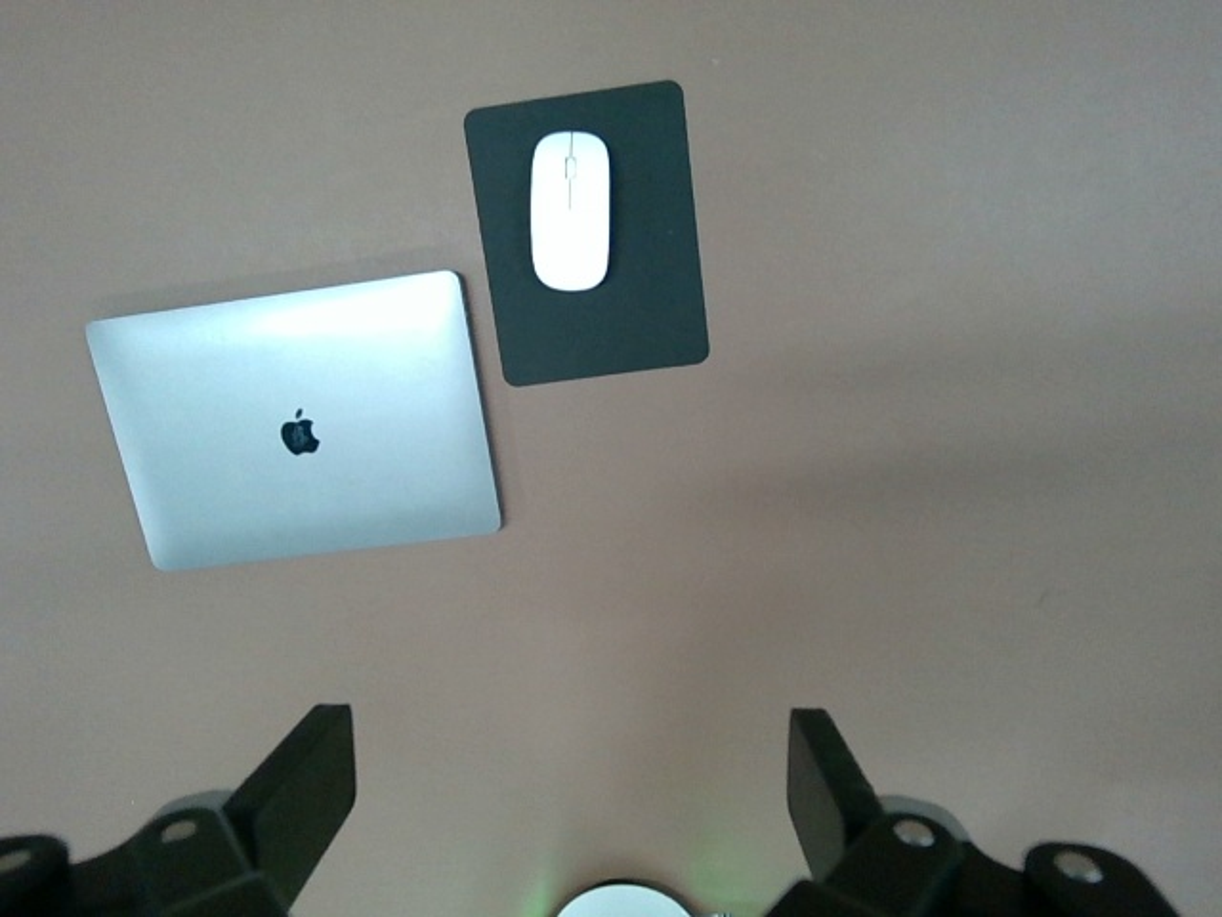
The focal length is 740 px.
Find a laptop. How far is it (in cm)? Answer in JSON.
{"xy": [291, 425], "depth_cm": 59.7}
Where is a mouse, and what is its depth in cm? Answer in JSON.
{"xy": [569, 167], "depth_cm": 53.3}
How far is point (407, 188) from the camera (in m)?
0.561
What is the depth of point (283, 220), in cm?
56.8
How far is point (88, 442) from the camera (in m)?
0.611
